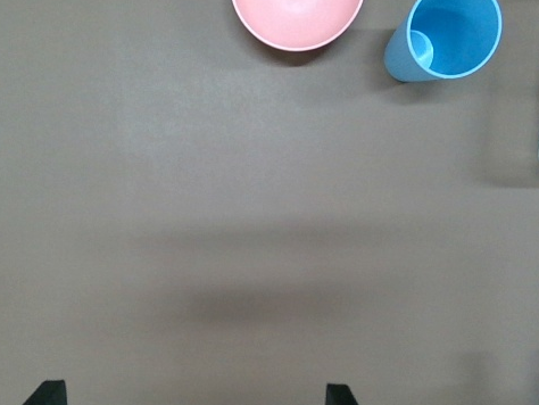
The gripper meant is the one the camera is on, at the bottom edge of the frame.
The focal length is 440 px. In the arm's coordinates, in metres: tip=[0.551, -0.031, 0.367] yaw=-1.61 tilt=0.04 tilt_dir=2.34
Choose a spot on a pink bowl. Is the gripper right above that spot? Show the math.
Pink bowl: at (296, 2)
Going straight down, the gripper lands at: (225, 238)
Gap right in the image ≈ 0.080 m
Gap up in the image ≈ 0.259 m
Image right, in the arm's axes = (cos(yaw), sin(yaw)) = (cos(-1.61), sin(-1.61)) = (-0.039, -0.999)
Image up, in the arm's axes = (-sin(yaw), cos(yaw)) = (0.999, -0.039)
Move = gap right * image right + gap up * image up = 0.080 * (-0.039, -0.999) + 0.259 * (0.999, -0.039) = (0.256, -0.090) m
Goal = tip + move = (0.551, -0.031) + (0.256, -0.090) = (0.807, -0.121) m
Distance to move = sqrt(0.256^2 + (-0.090)^2) = 0.271 m
Lined up (within 0.02 m)? 0.271 >= 0.02, so no
